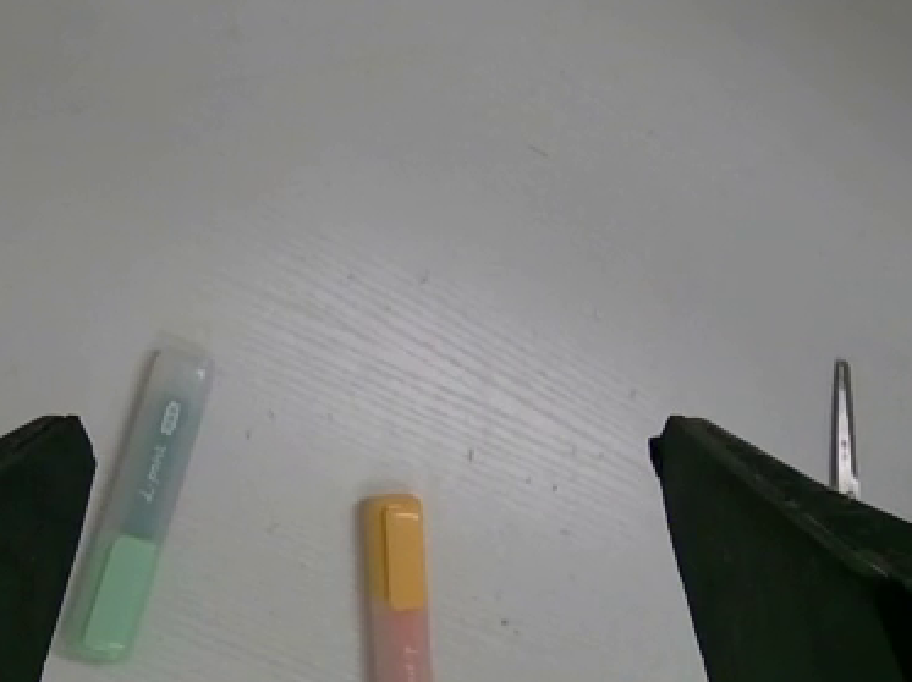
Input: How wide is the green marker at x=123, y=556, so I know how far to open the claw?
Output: 2.4 centimetres.
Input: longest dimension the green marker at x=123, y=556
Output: 12.0 centimetres.
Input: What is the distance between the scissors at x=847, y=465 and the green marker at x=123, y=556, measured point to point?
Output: 36.0 centimetres.
